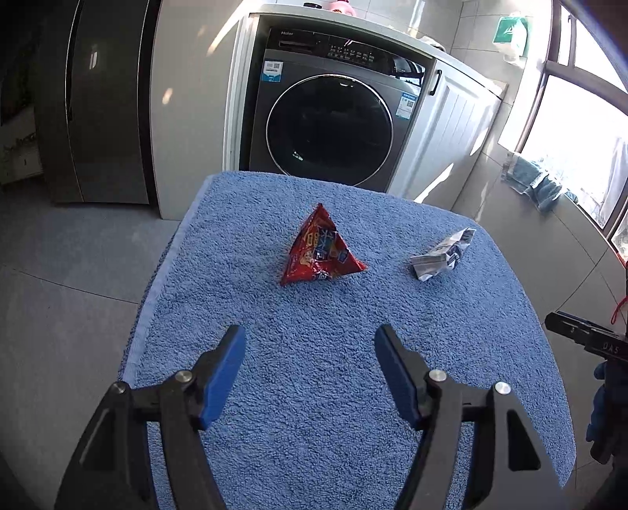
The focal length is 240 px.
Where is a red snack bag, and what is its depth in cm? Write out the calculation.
Pixel: (319, 254)
Endpoints: (280, 280), (341, 237)
Apparent size = √((341 - 280)² + (280 - 237)²) = 75 px
Real size ≈ 7.3 cm
Distance from the camera = focal length × real size / apparent size = 240 × 7.3 / 75 = 23.4 cm
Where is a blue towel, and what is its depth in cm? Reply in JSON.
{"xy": [310, 431], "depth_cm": 14.8}
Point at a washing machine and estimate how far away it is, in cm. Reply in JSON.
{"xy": [336, 108], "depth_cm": 73.1}
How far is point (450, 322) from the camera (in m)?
0.25
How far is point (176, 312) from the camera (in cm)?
19.3
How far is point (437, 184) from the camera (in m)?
1.01
